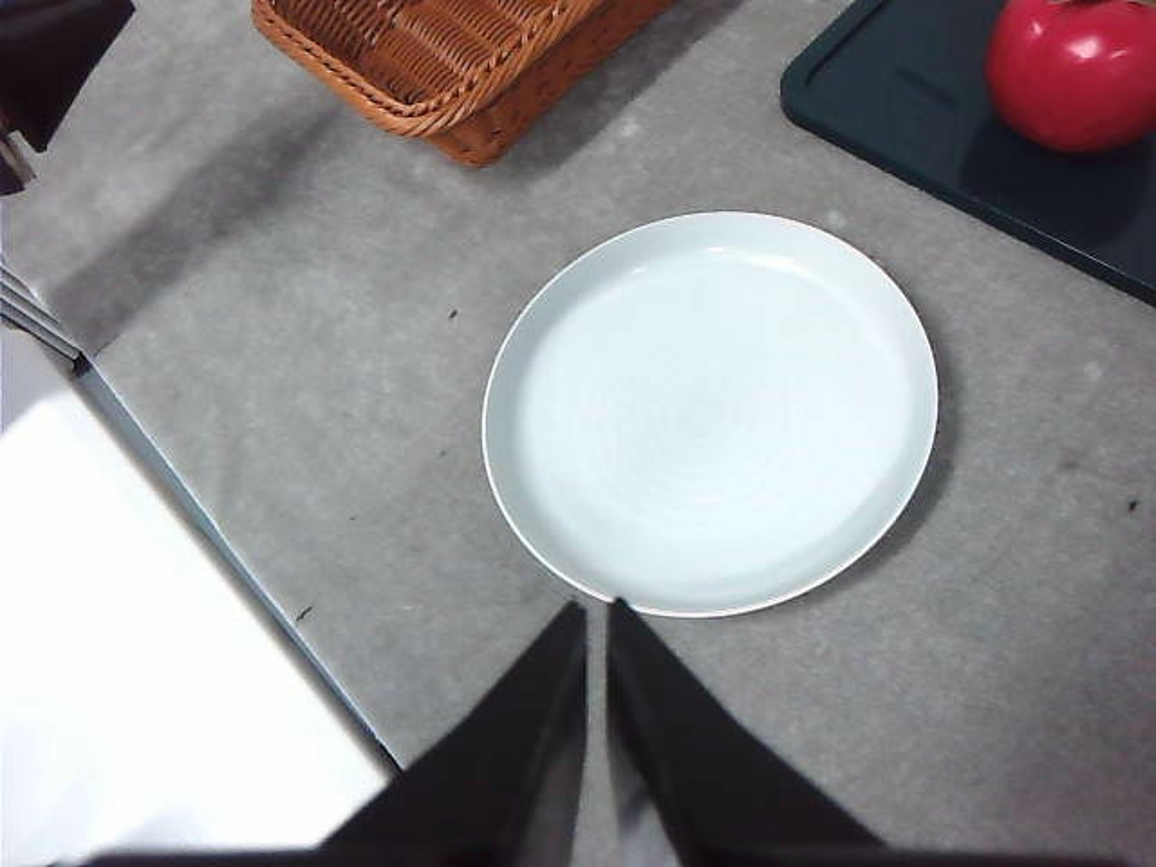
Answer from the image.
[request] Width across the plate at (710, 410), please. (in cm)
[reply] 18.5cm.
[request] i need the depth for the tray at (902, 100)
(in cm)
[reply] 39.0cm.
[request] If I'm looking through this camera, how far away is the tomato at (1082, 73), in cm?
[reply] 30.9cm.
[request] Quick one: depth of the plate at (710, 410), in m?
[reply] 0.347m.
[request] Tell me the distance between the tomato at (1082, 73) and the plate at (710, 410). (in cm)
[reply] 19.0cm.
